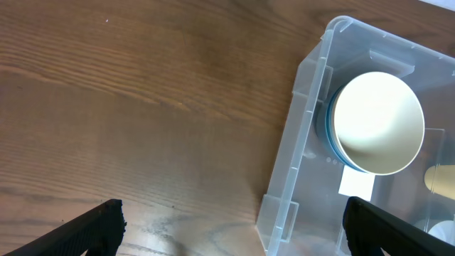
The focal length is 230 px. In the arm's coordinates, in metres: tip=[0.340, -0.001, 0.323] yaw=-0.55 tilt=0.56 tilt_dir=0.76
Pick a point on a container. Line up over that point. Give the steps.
Container: pixel (357, 50)
Where the gripper would land: (197, 161)
Offset right in the image ≈ 0.262 m
Offset up in the image ≈ 0.192 m
Image right, in the arm's axes = (cos(yaw), sin(yaw)) = (cos(-0.55), sin(-0.55)) = (0.853, -0.523)
Image up, in the arm's axes = (-sin(yaw), cos(yaw)) = (0.523, 0.853)
Move = offset right · image right + offset up · image up = 0.262 · (0.853, -0.523) + 0.192 · (0.523, 0.853) = (0.324, 0.027) m
New position = tip + move = (0.340, -0.001) + (0.324, 0.027) = (0.664, 0.026) m
Distance to move = √(0.324² + 0.027²) = 0.325 m
Lined up before moving (within 0.02 m)? 0.325 ≥ 0.02, so no
